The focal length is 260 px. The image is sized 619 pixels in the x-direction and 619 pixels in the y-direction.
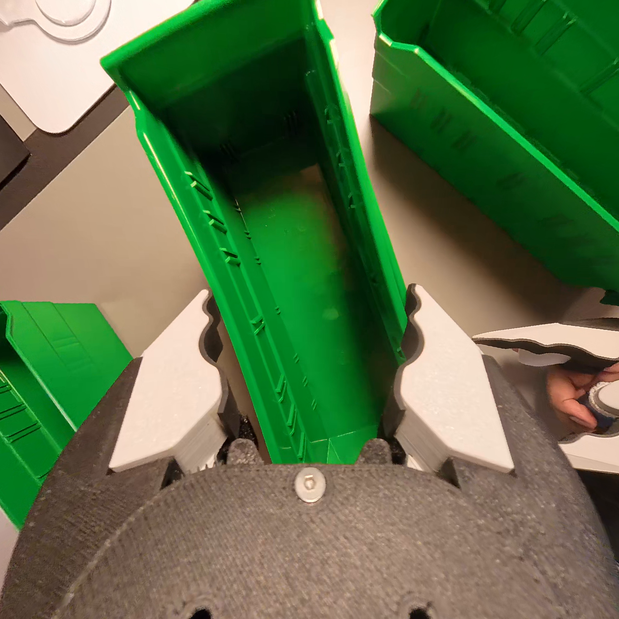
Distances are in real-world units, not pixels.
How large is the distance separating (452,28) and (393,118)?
0.271ft

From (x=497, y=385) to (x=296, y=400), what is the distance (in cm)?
13.7

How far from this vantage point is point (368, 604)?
38 mm

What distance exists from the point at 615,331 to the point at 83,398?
43.3cm

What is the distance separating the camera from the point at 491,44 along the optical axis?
0.699ft

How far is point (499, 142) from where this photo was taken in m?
0.173

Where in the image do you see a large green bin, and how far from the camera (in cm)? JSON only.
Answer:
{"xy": [502, 134], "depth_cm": 16.6}

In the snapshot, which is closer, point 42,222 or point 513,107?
point 513,107

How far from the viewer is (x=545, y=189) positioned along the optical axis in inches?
7.06

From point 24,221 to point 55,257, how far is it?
0.164 feet

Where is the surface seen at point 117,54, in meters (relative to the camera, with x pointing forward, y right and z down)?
(0.124, -0.092, -0.122)

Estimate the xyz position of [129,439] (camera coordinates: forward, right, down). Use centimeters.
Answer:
(6.2, -4.3, 3.1)

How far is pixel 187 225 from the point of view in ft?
0.446

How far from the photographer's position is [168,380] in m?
0.077

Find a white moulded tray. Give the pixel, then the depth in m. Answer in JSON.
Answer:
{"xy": [50, 50], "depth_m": 0.261}

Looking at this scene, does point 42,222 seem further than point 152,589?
Yes

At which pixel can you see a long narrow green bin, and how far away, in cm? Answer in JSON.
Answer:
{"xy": [301, 268], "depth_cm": 21.3}

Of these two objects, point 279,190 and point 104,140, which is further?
point 104,140

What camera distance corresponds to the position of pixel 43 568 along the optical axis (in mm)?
43

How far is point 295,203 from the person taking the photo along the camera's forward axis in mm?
207
